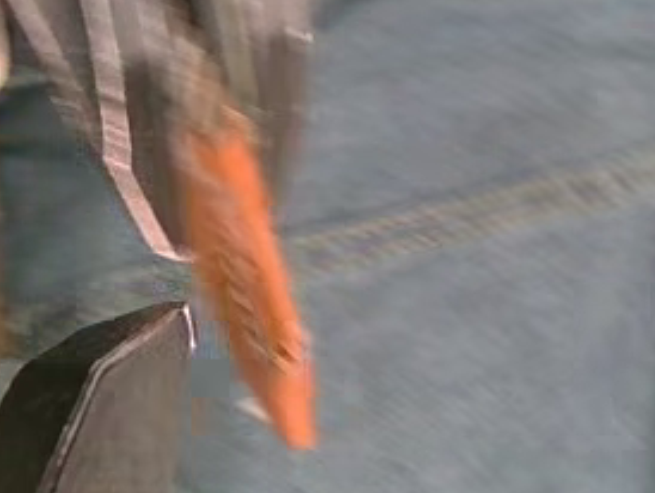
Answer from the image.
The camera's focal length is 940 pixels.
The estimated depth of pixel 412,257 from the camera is two hundred thirty-nine millimetres.
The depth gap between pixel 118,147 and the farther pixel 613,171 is one hundred fifty millimetres.
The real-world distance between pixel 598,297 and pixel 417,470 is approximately sixty-seven millimetres.
